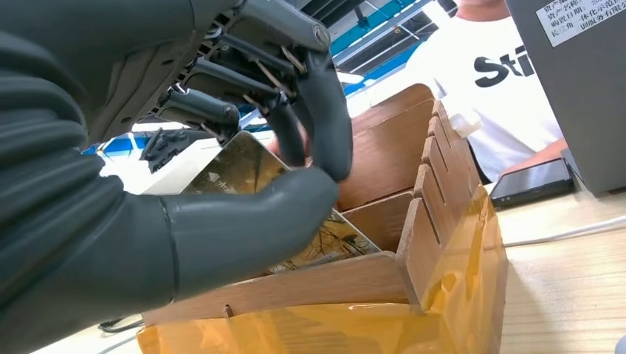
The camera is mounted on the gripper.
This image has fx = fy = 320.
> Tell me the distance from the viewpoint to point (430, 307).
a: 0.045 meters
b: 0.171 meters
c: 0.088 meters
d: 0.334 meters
c
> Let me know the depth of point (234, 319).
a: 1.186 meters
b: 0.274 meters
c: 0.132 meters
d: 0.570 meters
c
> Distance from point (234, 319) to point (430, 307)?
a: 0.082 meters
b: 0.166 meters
a
